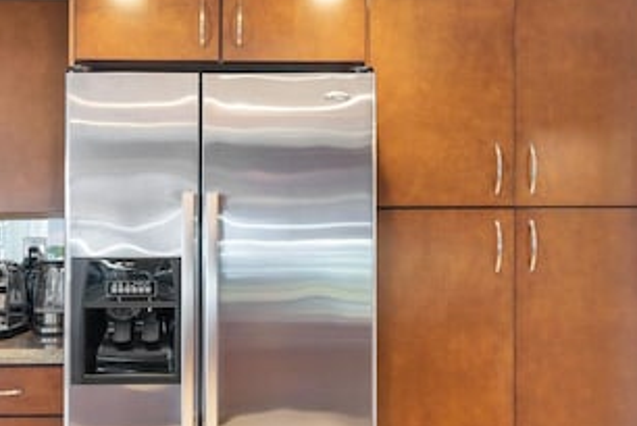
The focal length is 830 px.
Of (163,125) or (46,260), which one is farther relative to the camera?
(46,260)

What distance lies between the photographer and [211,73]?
256 centimetres

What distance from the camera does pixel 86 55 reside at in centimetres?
260

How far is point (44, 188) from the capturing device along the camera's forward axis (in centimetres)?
296

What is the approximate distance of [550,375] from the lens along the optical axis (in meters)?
2.79

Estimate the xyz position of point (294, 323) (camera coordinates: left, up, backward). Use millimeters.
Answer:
(76, -337, -2517)

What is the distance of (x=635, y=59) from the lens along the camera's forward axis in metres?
2.88

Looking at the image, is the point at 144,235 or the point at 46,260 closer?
the point at 144,235

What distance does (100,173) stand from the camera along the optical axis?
2.47m

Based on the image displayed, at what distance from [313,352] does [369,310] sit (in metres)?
0.21

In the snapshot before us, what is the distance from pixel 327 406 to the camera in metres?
2.52

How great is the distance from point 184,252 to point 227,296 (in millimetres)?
188

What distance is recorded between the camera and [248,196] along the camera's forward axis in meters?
2.51

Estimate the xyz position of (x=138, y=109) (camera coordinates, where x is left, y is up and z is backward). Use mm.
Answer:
(550, 317, -2495)

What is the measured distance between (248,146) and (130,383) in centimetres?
81

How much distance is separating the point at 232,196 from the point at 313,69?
0.54 m

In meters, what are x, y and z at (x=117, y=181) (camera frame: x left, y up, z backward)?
(0.61, 0.10, -2.47)

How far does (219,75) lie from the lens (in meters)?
2.53

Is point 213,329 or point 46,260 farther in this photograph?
point 46,260

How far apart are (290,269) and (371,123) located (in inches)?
19.9

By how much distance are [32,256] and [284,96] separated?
4.45ft
